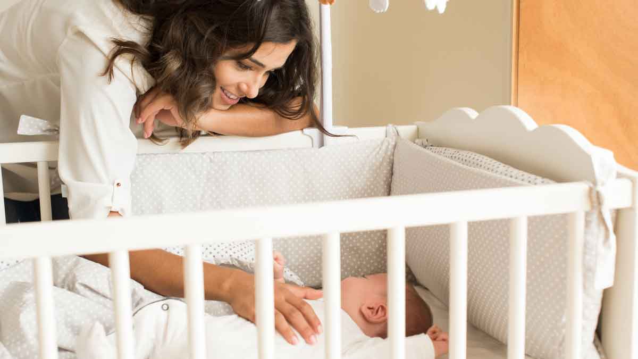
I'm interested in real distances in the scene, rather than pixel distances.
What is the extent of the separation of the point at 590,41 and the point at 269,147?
0.96 meters

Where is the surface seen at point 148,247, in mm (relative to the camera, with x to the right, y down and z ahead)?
(-181, 72, 698)

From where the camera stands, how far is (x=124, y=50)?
1.14 meters

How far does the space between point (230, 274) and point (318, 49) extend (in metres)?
0.57

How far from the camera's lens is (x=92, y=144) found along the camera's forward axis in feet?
3.64

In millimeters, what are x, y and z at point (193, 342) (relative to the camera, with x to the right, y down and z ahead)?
(-138, 180, 726)

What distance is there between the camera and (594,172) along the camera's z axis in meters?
0.86

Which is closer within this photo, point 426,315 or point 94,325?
point 94,325

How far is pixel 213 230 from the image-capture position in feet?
2.32

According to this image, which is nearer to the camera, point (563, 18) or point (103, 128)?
point (103, 128)

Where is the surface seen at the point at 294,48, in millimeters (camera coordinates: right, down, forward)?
(-48, -256, 1282)

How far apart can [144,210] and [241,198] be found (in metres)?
0.21

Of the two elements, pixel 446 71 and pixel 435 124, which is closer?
pixel 435 124

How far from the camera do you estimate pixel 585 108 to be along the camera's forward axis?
1803 millimetres

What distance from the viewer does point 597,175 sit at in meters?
0.86

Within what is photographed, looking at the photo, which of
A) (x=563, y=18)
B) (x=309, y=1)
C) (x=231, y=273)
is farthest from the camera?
(x=309, y=1)

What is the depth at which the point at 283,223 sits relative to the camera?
727 millimetres

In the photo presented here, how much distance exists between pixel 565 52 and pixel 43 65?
1.38 metres

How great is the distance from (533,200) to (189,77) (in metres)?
0.66

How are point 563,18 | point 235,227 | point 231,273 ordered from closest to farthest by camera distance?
point 235,227 < point 231,273 < point 563,18

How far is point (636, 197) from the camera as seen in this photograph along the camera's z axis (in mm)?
870

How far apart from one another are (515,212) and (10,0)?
2.33 m

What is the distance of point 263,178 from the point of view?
142 cm
